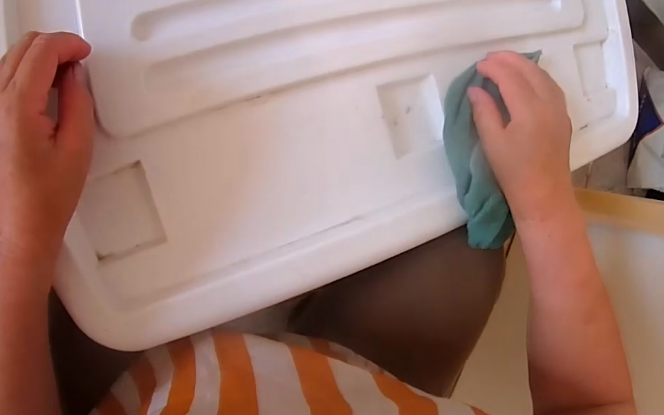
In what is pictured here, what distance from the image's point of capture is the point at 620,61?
0.362m

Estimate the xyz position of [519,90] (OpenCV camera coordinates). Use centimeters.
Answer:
(13.3, -8.3, 27.5)

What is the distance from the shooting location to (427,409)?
211 mm

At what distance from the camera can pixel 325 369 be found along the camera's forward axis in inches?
10.36

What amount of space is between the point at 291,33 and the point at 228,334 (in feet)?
0.712

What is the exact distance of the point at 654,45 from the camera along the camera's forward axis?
31.95 inches

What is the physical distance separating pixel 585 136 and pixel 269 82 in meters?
0.309

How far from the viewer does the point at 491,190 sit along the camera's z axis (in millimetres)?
291

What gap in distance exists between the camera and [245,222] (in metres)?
0.286

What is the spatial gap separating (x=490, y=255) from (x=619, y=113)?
22.4 cm

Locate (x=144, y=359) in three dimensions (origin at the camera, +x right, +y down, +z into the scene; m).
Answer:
(-0.155, 0.122, 0.304)

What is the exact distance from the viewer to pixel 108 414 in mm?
269

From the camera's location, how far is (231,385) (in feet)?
0.795

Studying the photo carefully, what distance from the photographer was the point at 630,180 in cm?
89.6

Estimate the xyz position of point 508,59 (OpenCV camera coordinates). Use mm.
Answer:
(133, -113, 290)
